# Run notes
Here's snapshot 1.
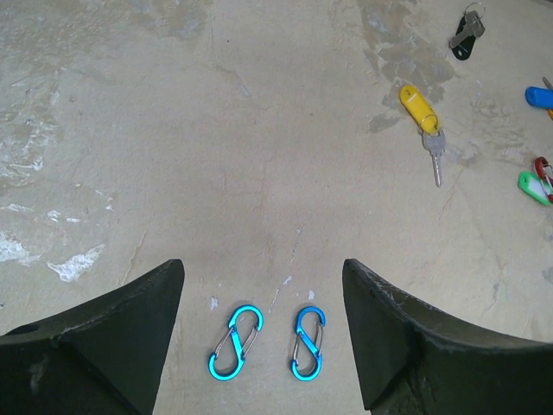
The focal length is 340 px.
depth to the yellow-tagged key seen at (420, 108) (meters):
0.29
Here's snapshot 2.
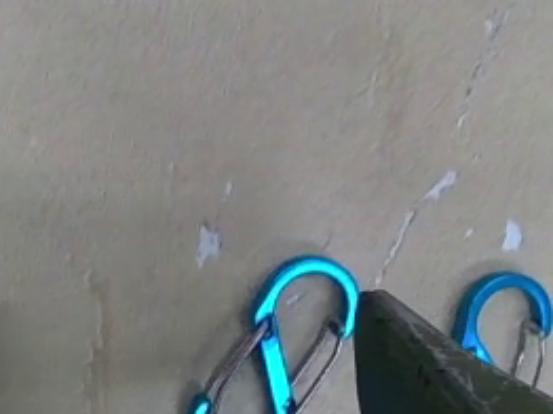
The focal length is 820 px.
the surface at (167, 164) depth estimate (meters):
0.17
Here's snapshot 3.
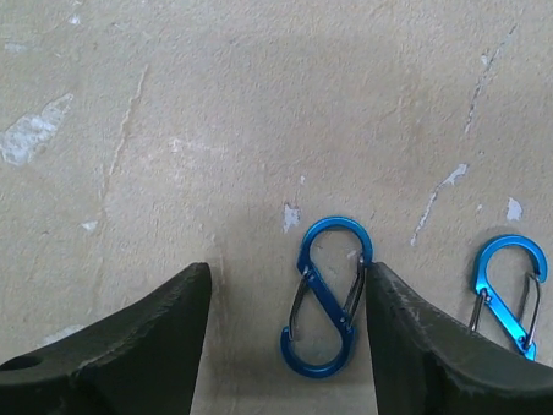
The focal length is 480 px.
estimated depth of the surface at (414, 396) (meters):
0.08
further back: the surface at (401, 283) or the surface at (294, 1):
surface at (294, 1)
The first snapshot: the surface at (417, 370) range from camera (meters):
0.07
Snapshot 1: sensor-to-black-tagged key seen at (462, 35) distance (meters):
0.31
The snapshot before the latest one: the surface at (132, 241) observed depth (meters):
0.17
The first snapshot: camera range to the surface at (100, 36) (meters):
0.21
